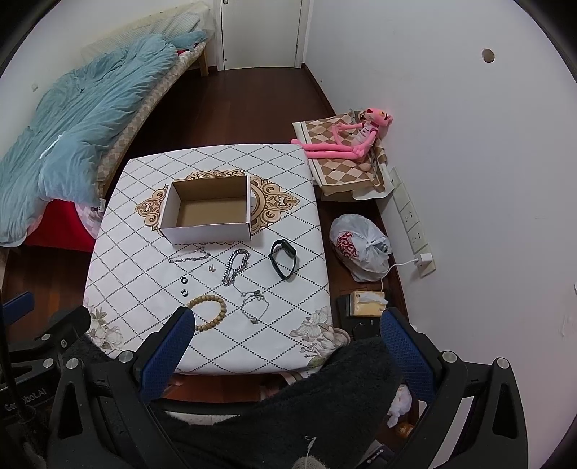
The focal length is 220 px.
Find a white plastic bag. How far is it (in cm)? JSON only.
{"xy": [361, 249], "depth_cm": 76.6}
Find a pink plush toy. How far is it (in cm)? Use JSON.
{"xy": [367, 133], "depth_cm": 80.9}
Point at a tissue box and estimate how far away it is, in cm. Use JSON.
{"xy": [368, 303], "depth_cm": 76.8}
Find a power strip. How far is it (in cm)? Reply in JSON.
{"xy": [411, 220], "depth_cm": 73.0}
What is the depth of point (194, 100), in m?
1.503
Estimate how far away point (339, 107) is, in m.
1.260
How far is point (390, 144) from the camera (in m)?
0.795
